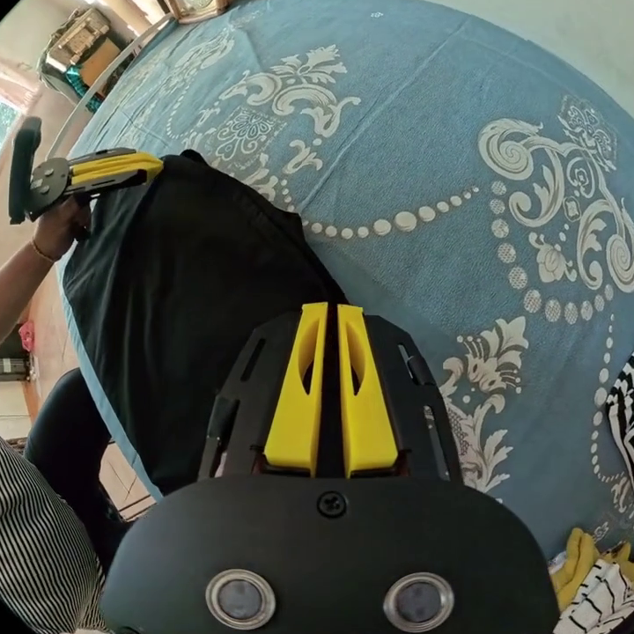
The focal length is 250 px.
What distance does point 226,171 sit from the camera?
262mm

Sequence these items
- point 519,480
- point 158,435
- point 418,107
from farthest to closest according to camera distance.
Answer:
point 158,435
point 418,107
point 519,480

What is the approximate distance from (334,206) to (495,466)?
27.9cm

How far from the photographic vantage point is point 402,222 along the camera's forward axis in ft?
0.646

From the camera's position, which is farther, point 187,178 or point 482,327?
point 187,178

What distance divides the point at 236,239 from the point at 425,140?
0.700ft

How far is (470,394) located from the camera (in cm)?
16.9

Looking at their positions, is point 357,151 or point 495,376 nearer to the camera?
point 495,376

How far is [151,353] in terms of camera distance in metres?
0.251

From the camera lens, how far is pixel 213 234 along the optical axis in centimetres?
23.4

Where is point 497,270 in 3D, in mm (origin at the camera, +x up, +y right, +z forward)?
(39, 150, 169)

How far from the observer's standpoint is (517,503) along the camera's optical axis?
0.142 meters

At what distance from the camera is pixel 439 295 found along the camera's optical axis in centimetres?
18.4

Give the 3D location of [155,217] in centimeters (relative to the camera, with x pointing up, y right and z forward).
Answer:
(12.1, -20.0, 25.3)

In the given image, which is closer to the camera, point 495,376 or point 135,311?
point 495,376

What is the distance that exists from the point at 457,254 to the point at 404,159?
0.350 ft

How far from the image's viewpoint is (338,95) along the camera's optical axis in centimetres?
22.3

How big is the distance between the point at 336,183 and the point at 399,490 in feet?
0.792

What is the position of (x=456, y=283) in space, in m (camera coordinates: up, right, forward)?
(0.028, 0.113, 0.180)

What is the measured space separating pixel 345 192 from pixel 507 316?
0.599 ft

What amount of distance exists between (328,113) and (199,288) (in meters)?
0.242

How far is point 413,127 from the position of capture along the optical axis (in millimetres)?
196

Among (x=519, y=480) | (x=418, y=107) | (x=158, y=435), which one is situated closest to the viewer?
(x=519, y=480)
